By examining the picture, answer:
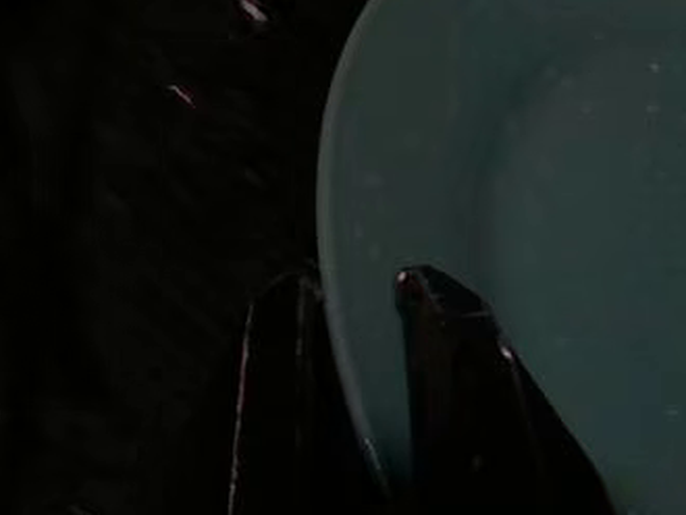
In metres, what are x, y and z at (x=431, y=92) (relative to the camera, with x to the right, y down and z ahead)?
(0.013, -0.025, 0.129)

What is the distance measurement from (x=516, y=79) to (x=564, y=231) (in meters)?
0.029

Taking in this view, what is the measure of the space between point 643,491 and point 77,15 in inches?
4.98

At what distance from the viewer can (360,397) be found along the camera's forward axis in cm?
9.2

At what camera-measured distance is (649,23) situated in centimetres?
17.5

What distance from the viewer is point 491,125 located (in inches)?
5.51

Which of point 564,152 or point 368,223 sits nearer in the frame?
point 368,223

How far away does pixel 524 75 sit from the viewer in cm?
15.1

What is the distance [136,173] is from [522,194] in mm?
67

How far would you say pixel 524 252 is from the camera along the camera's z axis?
0.135 m

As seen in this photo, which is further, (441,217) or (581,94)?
(581,94)

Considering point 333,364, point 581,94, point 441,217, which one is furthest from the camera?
point 581,94

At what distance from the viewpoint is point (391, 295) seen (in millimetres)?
102

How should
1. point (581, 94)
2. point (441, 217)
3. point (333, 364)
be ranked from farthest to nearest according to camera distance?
point (581, 94), point (441, 217), point (333, 364)

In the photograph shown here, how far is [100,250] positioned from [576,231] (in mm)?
79

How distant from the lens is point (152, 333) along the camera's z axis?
0.134m

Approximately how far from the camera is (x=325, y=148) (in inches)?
4.22

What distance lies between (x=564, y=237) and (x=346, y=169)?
0.049 m

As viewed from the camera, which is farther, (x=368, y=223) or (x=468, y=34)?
(x=468, y=34)

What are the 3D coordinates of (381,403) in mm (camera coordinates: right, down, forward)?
(4, 16, 94)

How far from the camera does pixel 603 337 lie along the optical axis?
13.3cm

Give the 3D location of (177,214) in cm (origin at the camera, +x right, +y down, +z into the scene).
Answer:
(-2.9, -0.8, 14.6)

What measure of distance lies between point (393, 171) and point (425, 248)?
0.011m
